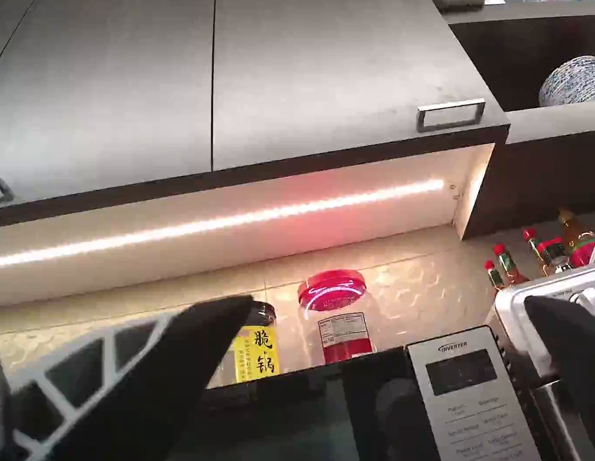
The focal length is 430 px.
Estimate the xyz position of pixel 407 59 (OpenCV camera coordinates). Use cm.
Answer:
(18.9, -30.5, 71.8)

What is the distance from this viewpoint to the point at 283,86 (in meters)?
0.703

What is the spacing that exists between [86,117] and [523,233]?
0.857 meters

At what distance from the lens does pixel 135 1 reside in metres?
0.910

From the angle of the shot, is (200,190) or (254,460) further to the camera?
(200,190)

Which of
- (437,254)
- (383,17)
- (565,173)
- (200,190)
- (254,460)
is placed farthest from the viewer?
(437,254)

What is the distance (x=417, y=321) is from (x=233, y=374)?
375 millimetres

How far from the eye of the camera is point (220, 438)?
14.84 inches

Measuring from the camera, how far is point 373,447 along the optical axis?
0.357 m

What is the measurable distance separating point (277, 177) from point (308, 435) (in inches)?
14.61

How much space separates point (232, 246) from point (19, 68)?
53.6 centimetres

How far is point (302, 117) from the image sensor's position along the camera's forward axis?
0.659 meters

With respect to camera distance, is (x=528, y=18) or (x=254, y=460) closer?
(x=254, y=460)

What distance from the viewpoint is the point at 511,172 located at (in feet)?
2.323

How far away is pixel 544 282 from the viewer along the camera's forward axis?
44.3 cm

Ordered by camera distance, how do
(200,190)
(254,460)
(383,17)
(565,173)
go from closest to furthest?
(254,460) → (200,190) → (565,173) → (383,17)

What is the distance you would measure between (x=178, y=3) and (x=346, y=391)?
855 mm

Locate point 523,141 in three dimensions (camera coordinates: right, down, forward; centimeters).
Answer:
(37.2, -14.6, 64.6)

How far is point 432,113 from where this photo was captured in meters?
0.626

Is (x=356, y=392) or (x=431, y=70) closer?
(x=356, y=392)

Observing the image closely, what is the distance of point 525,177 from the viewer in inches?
28.62

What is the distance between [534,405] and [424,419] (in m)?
0.127

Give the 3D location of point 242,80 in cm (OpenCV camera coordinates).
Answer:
(-9.8, -25.0, 72.1)
